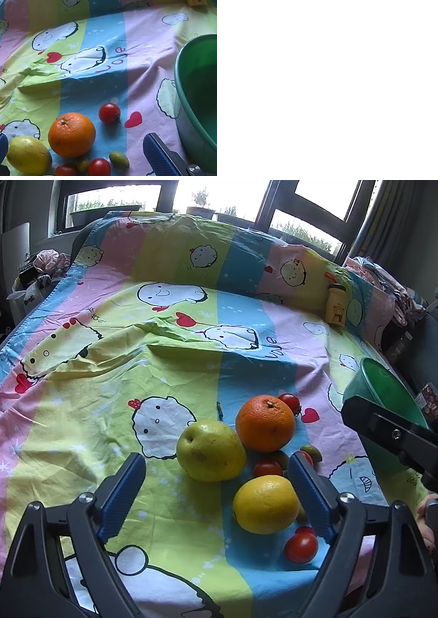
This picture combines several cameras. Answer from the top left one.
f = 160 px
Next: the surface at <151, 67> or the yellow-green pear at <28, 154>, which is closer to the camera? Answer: The yellow-green pear at <28, 154>
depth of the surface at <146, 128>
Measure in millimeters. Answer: Around 207 mm
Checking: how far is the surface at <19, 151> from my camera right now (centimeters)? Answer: Around 17.2 cm
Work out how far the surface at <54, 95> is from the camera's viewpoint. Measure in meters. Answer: Around 0.286 m
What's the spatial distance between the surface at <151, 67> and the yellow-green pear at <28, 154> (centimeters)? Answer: Around 22.0 cm
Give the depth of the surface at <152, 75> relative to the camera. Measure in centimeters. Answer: Around 25.4 cm
